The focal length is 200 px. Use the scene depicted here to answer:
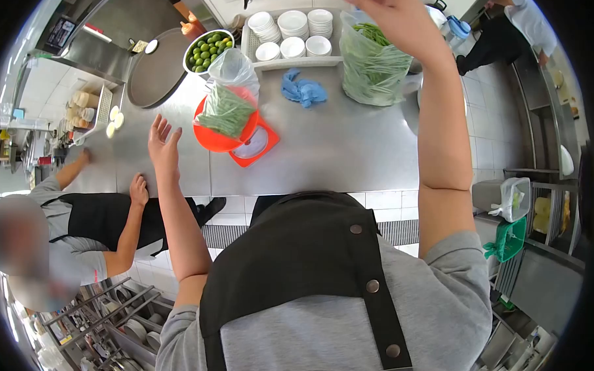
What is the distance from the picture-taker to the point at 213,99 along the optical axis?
0.40m

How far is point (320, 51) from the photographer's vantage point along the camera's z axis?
0.50 metres

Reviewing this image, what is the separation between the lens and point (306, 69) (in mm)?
579

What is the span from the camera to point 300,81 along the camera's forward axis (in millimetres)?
544

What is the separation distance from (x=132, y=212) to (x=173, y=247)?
431 millimetres

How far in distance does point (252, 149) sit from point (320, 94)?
0.821ft

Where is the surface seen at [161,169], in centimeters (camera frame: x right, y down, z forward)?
(-26.3, -3.4, 32.8)

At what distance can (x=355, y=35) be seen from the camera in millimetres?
309

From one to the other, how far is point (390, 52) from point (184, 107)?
2.189 ft

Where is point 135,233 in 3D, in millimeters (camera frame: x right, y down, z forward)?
(-597, 177, 552)

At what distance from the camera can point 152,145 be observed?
0.32m

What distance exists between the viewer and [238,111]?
1.339ft

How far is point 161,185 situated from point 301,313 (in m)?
0.34

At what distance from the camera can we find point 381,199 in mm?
1416

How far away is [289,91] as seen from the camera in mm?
546

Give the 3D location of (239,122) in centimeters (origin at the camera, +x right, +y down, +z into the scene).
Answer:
(-12.4, -13.7, 41.1)

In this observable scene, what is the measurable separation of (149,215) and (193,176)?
298 millimetres
